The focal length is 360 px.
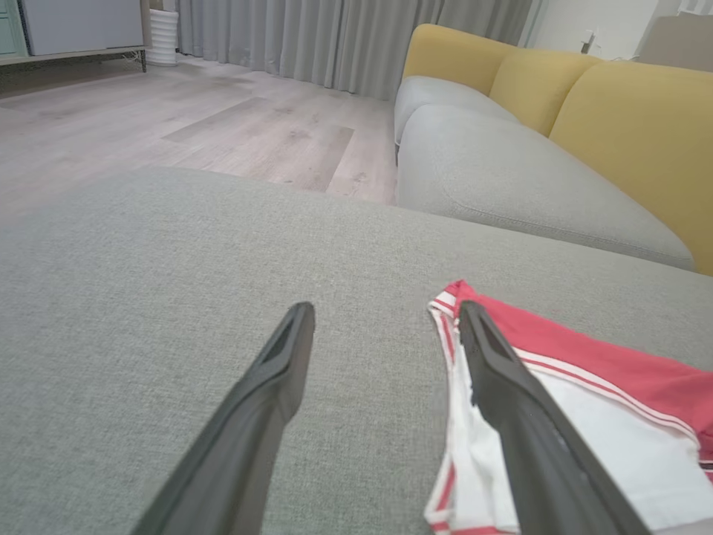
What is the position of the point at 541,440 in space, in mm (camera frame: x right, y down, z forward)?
(34, 32, 62)

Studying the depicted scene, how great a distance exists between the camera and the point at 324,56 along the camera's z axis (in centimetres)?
336.1

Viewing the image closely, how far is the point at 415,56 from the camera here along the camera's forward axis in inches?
99.29

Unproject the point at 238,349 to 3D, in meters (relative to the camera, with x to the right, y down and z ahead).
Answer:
(-0.073, 0.051, 0.227)

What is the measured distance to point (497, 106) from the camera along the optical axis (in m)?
1.830

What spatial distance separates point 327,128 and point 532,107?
1.134 m

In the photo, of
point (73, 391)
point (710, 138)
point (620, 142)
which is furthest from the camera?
point (620, 142)

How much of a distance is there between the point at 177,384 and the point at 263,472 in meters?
0.160

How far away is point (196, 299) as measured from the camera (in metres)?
0.258

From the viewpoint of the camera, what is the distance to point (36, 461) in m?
0.165

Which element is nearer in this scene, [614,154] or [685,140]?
[685,140]

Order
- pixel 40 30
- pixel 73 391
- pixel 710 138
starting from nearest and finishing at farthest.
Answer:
1. pixel 73 391
2. pixel 710 138
3. pixel 40 30

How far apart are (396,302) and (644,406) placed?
180 millimetres

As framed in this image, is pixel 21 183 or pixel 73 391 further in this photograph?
pixel 21 183

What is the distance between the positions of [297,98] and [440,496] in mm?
2975

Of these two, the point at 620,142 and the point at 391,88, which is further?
the point at 391,88

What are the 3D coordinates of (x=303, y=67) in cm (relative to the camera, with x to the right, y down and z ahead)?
(-48.3, -184.4, 342.8)

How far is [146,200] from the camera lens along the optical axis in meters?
0.375

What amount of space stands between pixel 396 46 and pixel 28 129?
111.05 inches

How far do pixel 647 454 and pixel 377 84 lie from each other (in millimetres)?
3713

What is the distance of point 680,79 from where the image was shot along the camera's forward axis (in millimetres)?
882

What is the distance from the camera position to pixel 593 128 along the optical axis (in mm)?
1192

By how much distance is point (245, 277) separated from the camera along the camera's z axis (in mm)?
284
